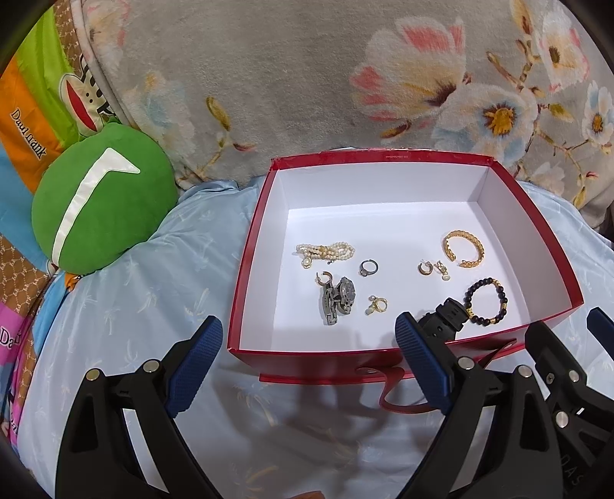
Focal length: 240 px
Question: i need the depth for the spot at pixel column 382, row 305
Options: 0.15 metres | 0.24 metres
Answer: 0.24 metres

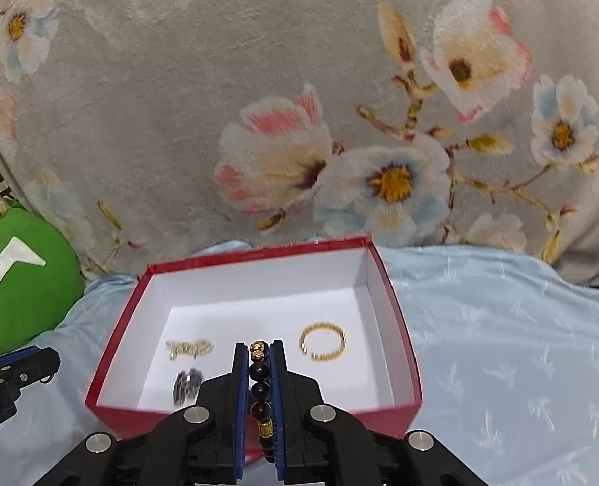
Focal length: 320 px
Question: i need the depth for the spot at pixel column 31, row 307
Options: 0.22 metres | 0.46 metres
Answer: 0.46 metres

